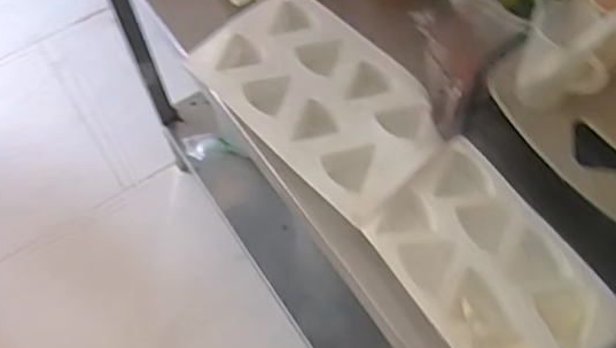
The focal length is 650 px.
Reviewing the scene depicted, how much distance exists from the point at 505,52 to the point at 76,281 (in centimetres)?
114.6

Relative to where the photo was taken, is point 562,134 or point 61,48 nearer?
point 562,134

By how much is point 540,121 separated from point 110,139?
126.5 centimetres

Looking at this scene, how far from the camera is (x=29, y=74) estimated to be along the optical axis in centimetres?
171.1

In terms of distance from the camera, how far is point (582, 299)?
556 millimetres

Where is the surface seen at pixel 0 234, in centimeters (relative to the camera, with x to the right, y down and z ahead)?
(-69.8, 13.8, 147.6)

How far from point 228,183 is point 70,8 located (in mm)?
917

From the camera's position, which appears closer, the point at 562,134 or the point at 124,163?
the point at 562,134

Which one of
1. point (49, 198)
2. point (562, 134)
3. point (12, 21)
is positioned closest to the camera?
point (562, 134)

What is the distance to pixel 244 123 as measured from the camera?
0.651 meters

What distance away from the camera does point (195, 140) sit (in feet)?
4.268

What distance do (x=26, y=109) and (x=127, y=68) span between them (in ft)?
1.046

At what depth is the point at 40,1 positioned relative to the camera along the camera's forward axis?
192.0 centimetres

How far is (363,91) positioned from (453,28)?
0.365ft

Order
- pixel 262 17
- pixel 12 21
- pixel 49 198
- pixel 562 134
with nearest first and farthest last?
1. pixel 562 134
2. pixel 262 17
3. pixel 49 198
4. pixel 12 21

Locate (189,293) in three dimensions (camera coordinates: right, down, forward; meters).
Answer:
(-0.265, 0.267, 1.458)

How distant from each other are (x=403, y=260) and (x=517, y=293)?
10.2 centimetres

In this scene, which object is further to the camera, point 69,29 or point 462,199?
point 69,29

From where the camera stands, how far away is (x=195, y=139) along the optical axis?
1.301 m

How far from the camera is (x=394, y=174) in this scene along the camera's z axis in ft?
2.025

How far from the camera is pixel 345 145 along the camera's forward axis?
2.102 ft

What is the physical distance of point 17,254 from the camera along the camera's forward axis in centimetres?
143.1

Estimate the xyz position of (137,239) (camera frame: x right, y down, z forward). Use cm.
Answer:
(-39.5, 15.1, 150.1)
